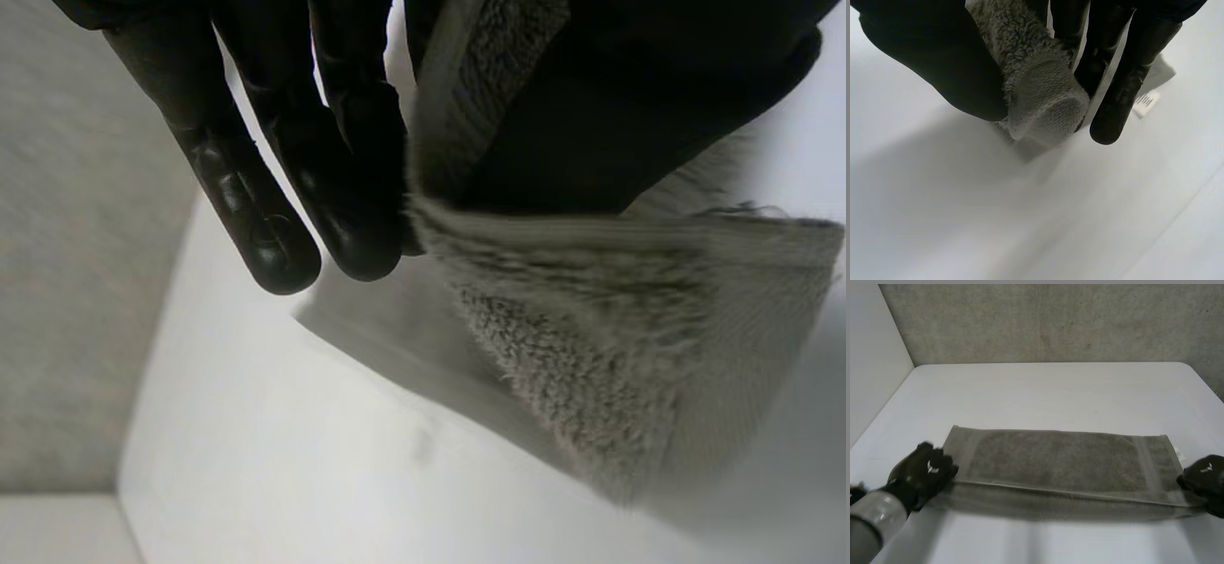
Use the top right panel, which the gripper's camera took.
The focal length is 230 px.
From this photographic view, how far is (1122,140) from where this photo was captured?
0.288 metres

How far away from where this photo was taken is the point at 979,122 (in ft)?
0.882
